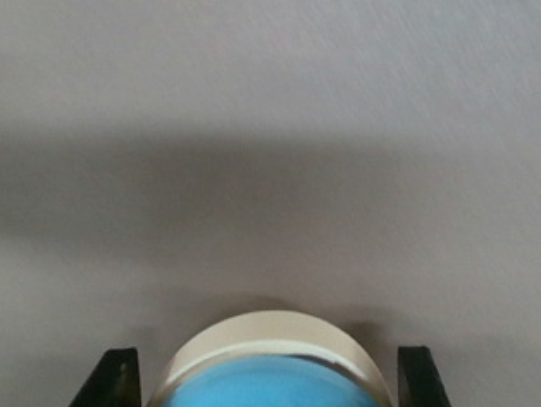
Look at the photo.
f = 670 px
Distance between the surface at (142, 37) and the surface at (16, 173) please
4.8 cm.
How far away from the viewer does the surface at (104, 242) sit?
17.8 cm.
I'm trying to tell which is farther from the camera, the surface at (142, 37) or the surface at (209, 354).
The surface at (142, 37).
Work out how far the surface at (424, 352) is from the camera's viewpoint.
15.1 cm.
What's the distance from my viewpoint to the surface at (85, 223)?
17.8 cm.
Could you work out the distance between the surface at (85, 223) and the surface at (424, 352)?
9.1 cm.
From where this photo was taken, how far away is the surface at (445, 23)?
16.2 cm.
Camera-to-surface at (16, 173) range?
17.6 cm.
